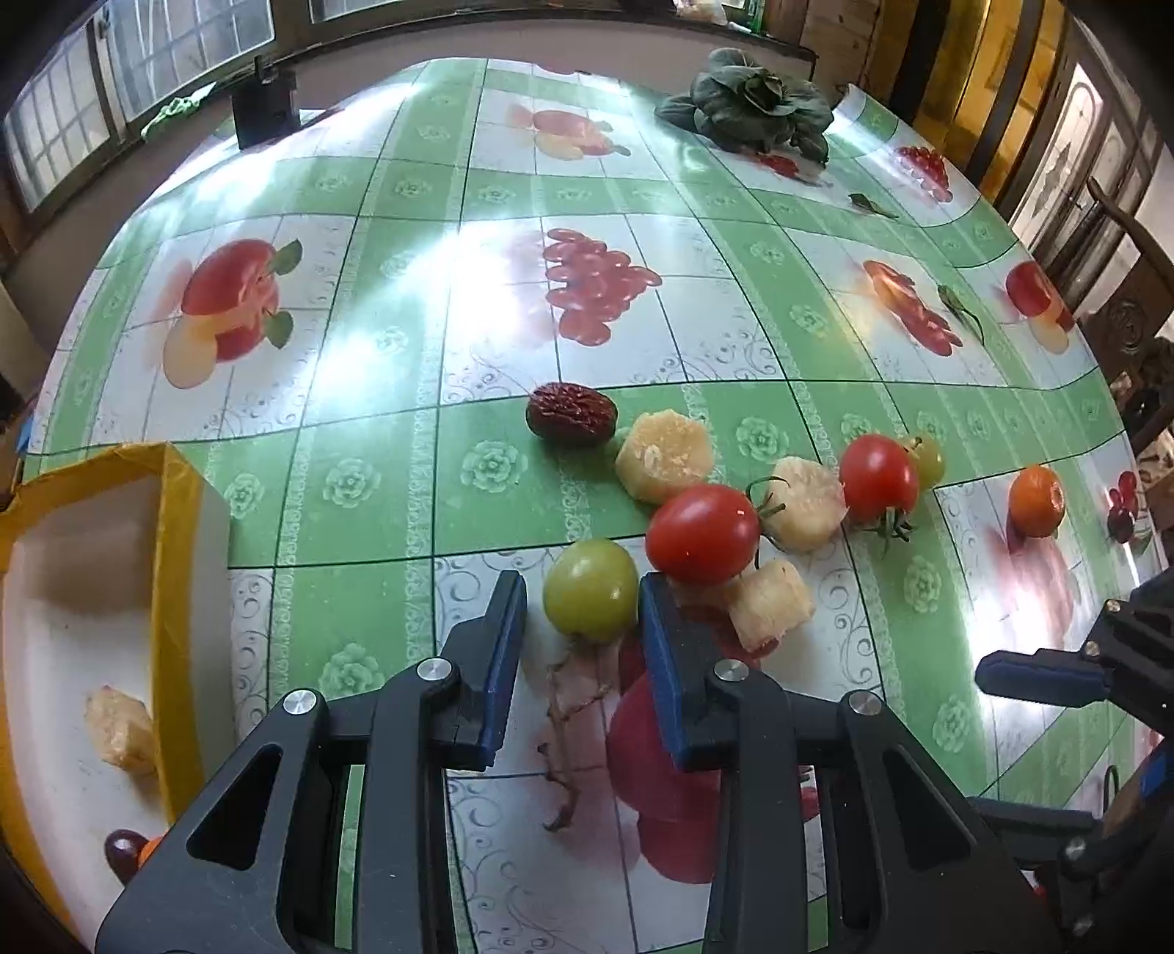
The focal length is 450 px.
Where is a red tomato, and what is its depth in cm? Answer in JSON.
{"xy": [702, 534], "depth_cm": 11.3}
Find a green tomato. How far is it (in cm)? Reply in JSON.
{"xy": [592, 589], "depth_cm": 11.0}
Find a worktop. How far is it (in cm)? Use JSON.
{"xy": [469, 382], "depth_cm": 16.6}
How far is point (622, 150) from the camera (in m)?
0.286
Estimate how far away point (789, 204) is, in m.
0.267
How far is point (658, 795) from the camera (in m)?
0.102
